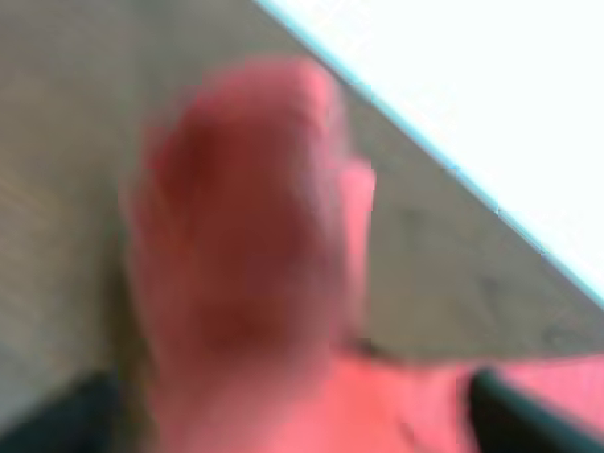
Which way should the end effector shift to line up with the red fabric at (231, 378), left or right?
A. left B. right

A. left

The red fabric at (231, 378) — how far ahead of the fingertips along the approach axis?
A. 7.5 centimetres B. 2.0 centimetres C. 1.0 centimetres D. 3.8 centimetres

A. 7.5 centimetres

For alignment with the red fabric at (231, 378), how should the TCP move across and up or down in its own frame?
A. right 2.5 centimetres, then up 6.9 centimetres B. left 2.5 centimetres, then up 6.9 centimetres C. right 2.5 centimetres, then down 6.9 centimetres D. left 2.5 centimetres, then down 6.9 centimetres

D. left 2.5 centimetres, then down 6.9 centimetres

